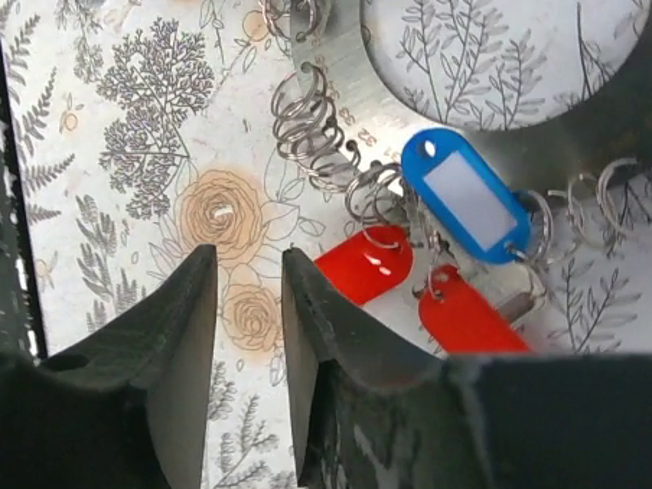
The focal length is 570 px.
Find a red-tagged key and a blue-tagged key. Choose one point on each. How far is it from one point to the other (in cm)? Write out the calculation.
Red-tagged key: pixel (362, 267), depth ≈ 19.5 cm
Blue-tagged key: pixel (468, 198), depth ≈ 17.5 cm
Difference in the image plane ≈ 3.8 cm
Depth difference = 19.5 − 17.5 = 2.0 cm
Distance = √(difference in the image plane² + depth difference²) = √(3.8² + 2.0²) = 4.3 cm
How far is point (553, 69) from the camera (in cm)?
17.5
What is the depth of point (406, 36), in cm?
19.5
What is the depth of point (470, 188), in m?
0.17
